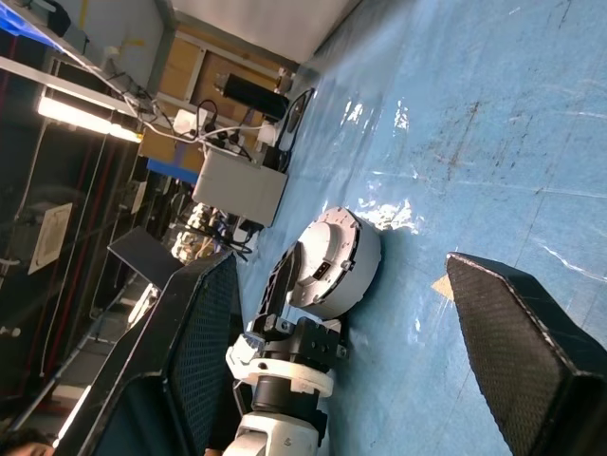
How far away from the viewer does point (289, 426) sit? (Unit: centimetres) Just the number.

24.8

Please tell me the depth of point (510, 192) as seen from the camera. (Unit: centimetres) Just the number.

19.3

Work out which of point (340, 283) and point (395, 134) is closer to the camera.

point (340, 283)

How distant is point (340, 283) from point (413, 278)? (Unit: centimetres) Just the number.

5.4

